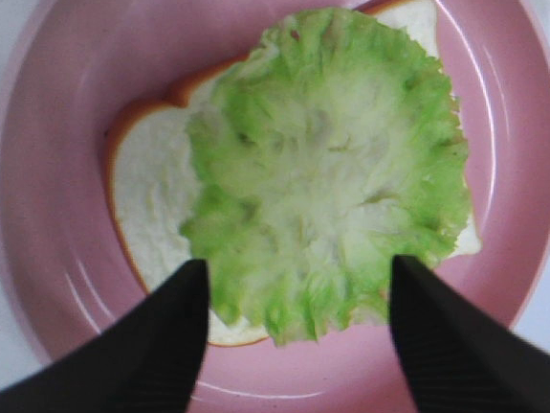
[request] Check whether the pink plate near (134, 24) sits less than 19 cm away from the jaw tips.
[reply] Yep
